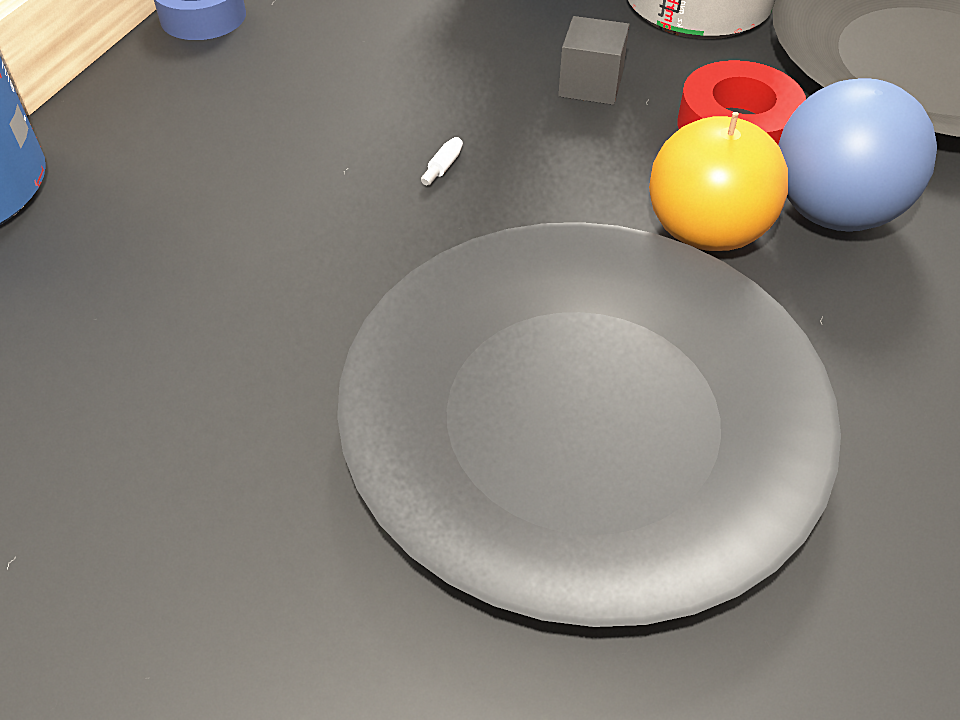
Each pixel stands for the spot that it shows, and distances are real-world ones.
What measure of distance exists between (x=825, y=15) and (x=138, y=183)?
1.279ft

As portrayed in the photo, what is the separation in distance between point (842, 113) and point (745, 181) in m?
0.052

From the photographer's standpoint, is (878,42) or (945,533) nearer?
(945,533)

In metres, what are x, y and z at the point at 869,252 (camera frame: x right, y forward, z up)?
(0.178, 0.433, 0.049)

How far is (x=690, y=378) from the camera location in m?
0.381

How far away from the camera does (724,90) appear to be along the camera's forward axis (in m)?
0.492

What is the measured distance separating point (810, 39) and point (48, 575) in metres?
0.460

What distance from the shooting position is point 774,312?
1.263ft

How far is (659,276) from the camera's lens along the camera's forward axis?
405 millimetres

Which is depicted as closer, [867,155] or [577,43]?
[867,155]

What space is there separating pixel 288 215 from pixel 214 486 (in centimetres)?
15.0

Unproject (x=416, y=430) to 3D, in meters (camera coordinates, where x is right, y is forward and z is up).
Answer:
(-0.024, 0.358, -0.027)

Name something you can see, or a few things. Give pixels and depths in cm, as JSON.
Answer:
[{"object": "plug", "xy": [442, 160], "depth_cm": 46.1}, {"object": "ball", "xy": [857, 154], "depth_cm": 39.3}]

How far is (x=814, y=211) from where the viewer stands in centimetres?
41.7

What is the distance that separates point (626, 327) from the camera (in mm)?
398

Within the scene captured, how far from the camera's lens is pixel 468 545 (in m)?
0.323

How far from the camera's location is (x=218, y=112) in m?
0.499

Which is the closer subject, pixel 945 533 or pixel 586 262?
pixel 945 533
